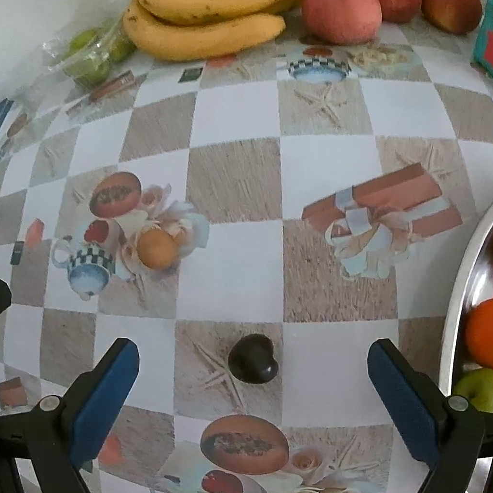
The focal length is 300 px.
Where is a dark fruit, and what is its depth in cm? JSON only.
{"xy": [253, 364], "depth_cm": 14.0}
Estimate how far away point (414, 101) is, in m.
0.17
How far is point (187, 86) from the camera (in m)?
0.22
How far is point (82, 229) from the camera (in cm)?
21.0
